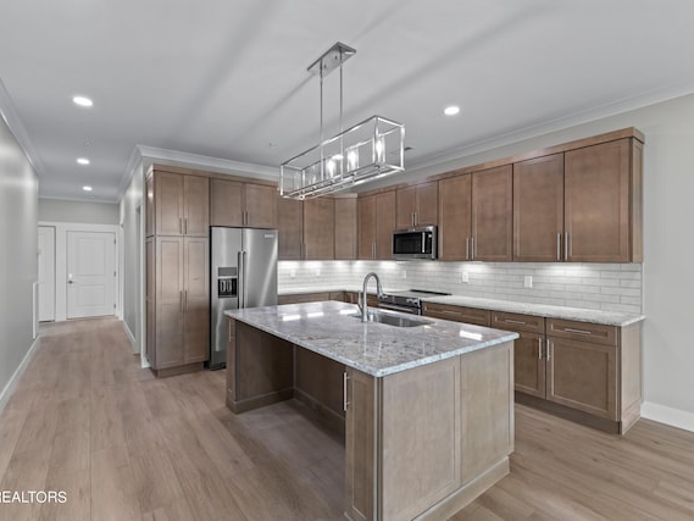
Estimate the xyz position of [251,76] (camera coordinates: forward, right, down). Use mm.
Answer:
(2794, -713, -1379)

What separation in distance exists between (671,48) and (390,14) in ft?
6.19

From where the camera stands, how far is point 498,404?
2288 mm

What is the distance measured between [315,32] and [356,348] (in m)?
1.88

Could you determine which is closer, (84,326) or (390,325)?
(390,325)

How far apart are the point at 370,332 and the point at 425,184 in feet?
9.55

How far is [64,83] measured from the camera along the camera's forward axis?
9.53 ft

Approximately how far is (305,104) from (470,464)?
300 cm

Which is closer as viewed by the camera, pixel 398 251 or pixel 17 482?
pixel 17 482

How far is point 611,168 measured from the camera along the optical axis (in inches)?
122

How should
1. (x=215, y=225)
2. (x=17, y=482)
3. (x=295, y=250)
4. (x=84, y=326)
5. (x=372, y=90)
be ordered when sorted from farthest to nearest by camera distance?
(x=84, y=326) → (x=295, y=250) → (x=215, y=225) → (x=372, y=90) → (x=17, y=482)

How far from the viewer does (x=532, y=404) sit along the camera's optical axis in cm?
343

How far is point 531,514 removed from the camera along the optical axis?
1.99 m

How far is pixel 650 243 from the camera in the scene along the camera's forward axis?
3146 mm

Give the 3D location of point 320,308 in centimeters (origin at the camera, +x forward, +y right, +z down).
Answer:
(344, -25, 44)

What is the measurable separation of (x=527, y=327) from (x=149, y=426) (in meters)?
3.35

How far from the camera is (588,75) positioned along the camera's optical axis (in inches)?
109

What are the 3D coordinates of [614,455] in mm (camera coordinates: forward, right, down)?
(2591, 1858, 1358)

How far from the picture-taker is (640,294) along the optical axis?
321 centimetres

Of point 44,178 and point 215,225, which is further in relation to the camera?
point 44,178

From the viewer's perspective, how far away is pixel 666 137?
3.06m

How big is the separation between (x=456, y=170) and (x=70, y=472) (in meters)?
4.37

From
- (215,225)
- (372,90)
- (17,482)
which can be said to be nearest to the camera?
(17,482)
